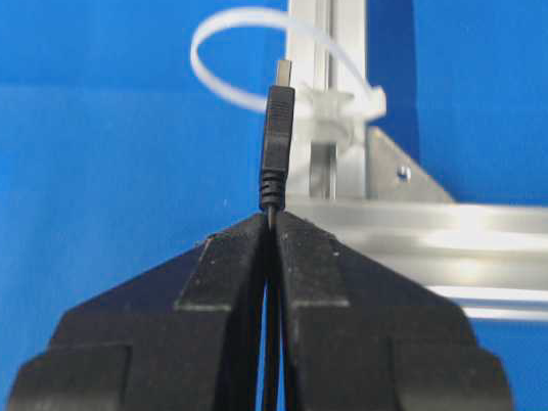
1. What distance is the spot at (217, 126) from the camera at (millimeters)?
~252 mm
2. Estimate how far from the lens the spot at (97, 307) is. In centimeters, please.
~8.2 cm
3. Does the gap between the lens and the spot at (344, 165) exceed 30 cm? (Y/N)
N
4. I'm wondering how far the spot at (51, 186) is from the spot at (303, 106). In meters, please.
~0.098 m
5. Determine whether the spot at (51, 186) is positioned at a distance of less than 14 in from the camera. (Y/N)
Y
